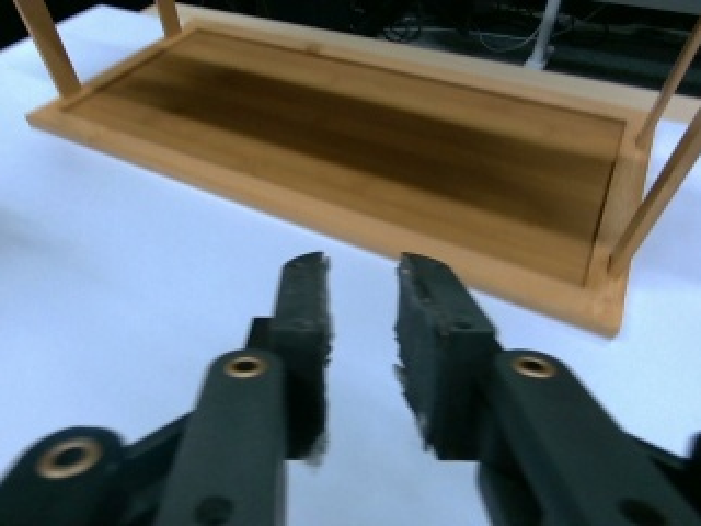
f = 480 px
From the surface at (66,136) to the surface at (283,44) it is twenty-two centimetres.
Given the surface at (371,496) and the surface at (215,261), the farther one from the lens is the surface at (215,261).
The distance between the lens and the surface at (29,189) is thirty-three centimetres.
Relative to the camera, the surface at (125,77) sits at a depth of forty-three centimetres.
The surface at (215,261) and the surface at (371,496) are sixteen centimetres apart.
Of the two, the surface at (141,152) and the surface at (283,44), the one nearest the camera is the surface at (141,152).
